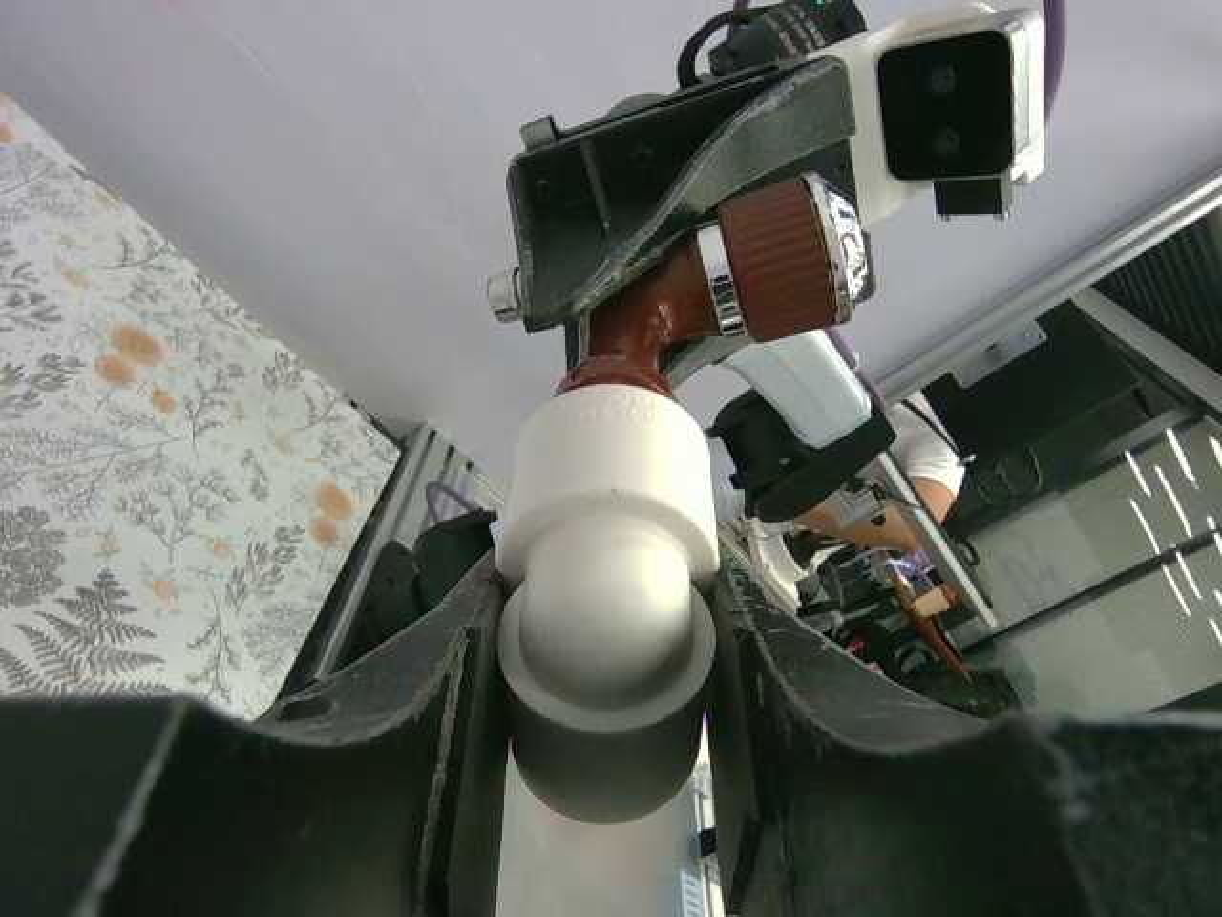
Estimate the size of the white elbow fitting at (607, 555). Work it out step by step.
Real span ≈ 7.1 cm
Endpoints: (607, 384), (607, 822)
Span in pixels = 822 - 384 = 438 px
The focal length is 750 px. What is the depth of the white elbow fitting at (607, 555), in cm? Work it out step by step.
Distance from the camera = focal length · real span / span in pixels = 750 · 7.1 / 438 = 12.2 cm
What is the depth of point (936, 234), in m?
0.763
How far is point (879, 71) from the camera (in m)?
0.229
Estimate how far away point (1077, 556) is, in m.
3.461
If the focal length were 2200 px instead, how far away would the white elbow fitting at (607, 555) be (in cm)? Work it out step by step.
Distance from the camera = focal length · real span / span in pixels = 2200 · 7.1 / 438 = 35.7 cm
